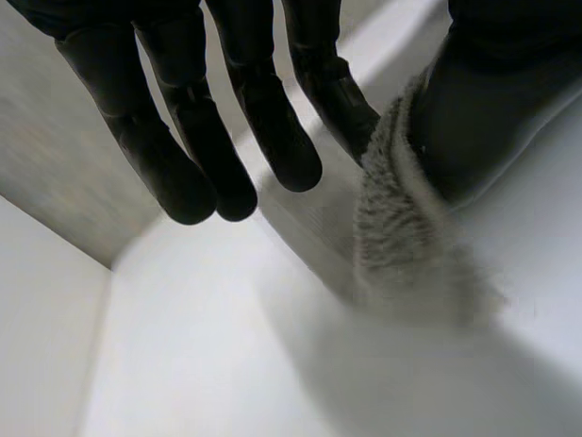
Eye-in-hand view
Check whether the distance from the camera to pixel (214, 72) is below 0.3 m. no
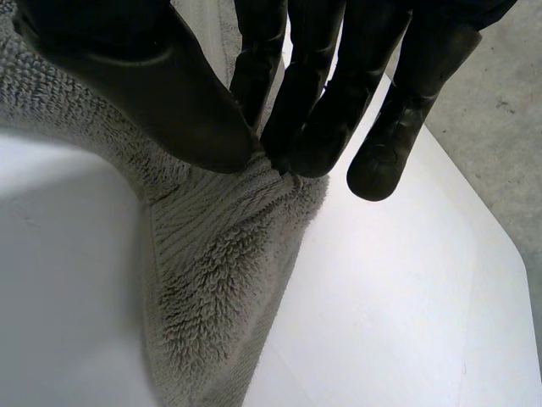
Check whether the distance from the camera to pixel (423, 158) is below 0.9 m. yes
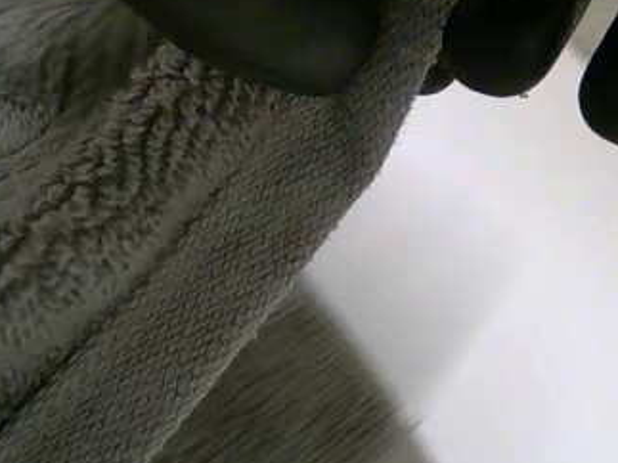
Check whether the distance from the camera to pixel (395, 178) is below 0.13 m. no
